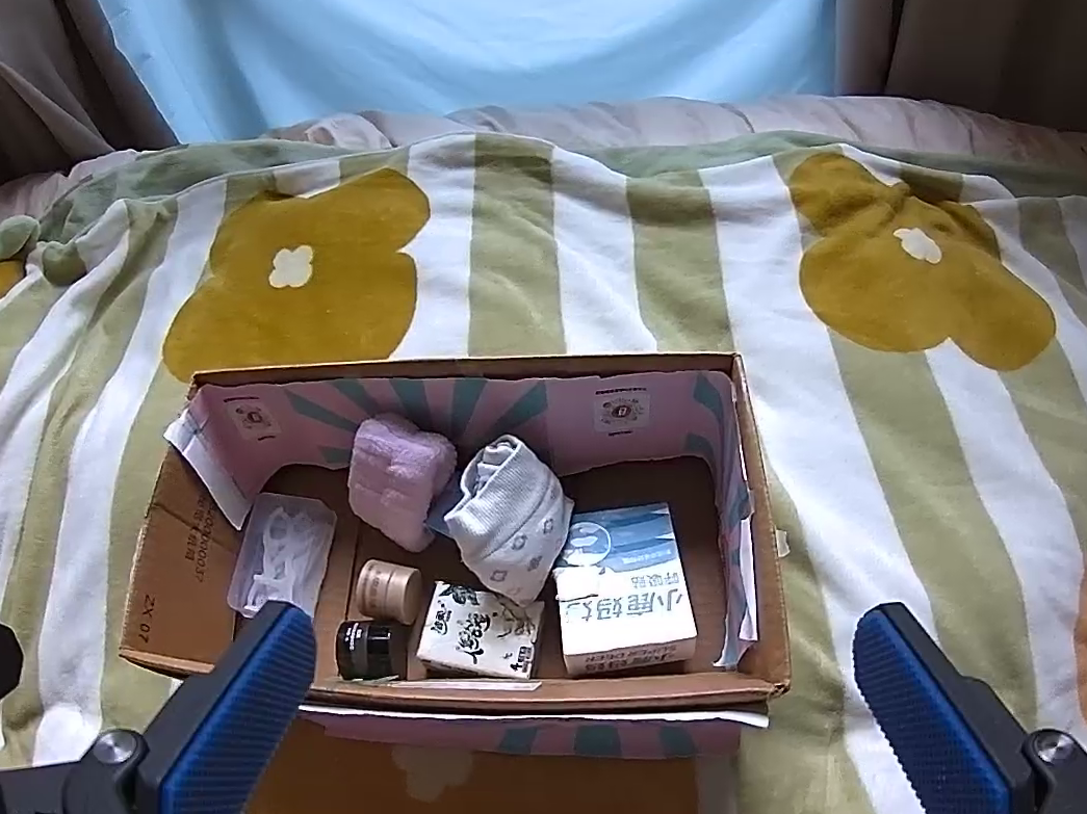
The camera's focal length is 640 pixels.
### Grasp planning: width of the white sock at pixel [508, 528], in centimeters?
A grasp on the white sock at pixel [508, 528] requires a jaw opening of about 5.6 centimeters.

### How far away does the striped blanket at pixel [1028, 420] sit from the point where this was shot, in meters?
Seen from the camera, the striped blanket at pixel [1028, 420] lies at a depth of 0.394 meters.

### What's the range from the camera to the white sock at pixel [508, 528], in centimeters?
The depth of the white sock at pixel [508, 528] is 31.2 centimeters.

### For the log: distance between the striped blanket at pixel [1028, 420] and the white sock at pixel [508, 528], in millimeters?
The distance from the striped blanket at pixel [1028, 420] to the white sock at pixel [508, 528] is 383 millimeters.

